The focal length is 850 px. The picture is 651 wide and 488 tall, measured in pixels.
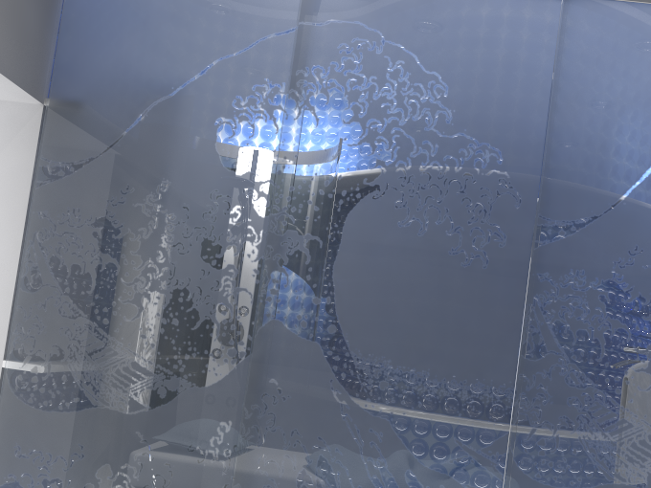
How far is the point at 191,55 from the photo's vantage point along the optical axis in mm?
3640

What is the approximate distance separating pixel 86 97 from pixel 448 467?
7.06 ft

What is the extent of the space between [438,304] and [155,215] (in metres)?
1.23

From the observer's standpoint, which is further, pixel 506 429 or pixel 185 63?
pixel 185 63

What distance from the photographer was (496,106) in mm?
3473

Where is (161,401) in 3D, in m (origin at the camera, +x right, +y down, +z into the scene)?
(-0.67, 0.65, 3.47)

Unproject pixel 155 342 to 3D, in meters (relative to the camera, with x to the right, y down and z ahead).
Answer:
(-0.70, 0.41, 3.50)

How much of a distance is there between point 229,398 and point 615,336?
156 centimetres

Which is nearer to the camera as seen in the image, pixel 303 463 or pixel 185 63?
pixel 303 463

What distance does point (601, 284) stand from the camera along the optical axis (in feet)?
10.9

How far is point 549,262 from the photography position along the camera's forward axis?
335cm

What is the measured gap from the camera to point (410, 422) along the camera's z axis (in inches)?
132

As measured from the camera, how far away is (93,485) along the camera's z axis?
11.3ft

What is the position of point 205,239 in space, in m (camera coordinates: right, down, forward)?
(-0.50, -0.02, 3.54)

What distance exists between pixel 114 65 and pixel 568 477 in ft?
8.26

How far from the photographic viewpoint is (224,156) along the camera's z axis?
3574 mm

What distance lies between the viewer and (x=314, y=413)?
11.1 feet

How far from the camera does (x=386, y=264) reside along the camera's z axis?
343 centimetres

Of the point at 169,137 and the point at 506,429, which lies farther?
the point at 169,137

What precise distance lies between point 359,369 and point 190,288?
774mm

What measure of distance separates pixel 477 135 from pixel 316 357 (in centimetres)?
111
